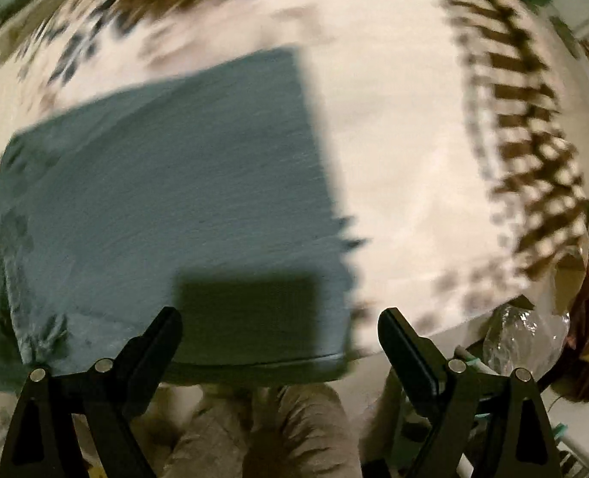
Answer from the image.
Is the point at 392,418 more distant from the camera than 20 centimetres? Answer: Yep.
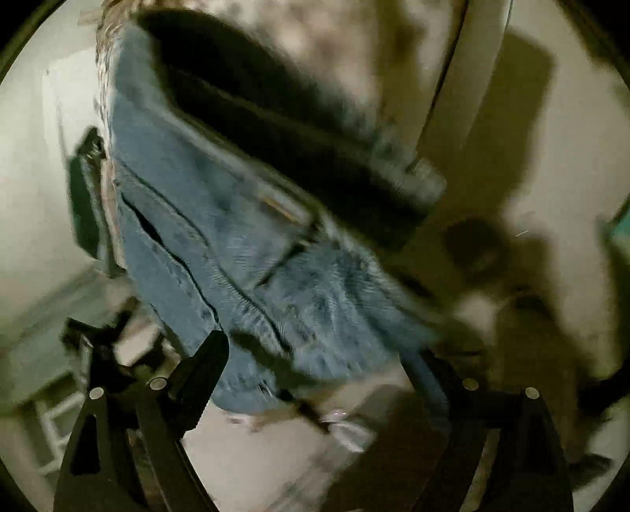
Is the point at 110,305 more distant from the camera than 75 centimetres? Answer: Yep.
